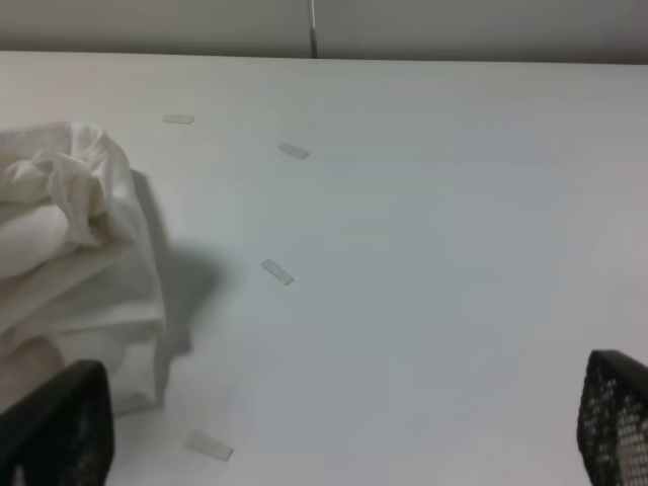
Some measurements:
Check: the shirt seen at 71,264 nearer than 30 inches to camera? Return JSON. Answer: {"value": true}
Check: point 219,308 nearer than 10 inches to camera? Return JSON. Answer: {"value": false}
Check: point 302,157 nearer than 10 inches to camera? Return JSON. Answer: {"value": false}
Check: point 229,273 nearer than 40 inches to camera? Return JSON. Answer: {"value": true}
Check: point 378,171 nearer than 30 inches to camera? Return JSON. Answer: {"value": true}
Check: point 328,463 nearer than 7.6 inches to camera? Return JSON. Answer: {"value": false}
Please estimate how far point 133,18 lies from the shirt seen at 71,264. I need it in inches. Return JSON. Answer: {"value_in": 17.2}
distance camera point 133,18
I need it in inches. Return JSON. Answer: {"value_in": 25.9}
